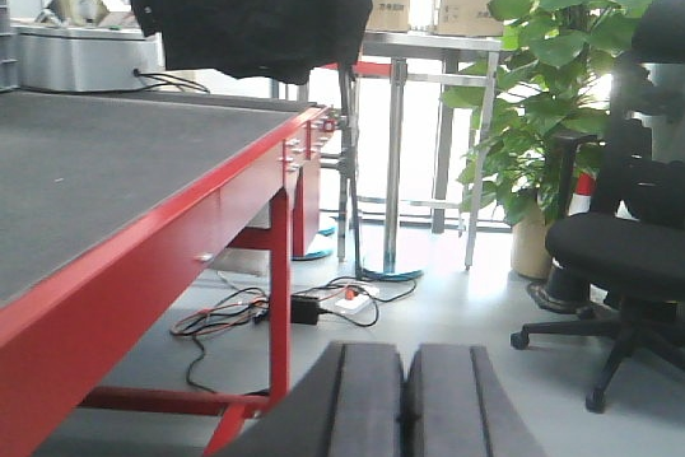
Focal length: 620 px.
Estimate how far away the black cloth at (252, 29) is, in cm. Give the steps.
Physical size: about 54.7 cm
Edge pixels: (141, 29), (364, 29)
Size in pixels = 364 - 141 = 223 px
Distance = focal length * physical size / size in pixels = 620 * 54.7 / 223 = 152.1 cm
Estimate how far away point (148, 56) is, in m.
1.695
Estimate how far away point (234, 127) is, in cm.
120.4
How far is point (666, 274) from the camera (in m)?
1.590
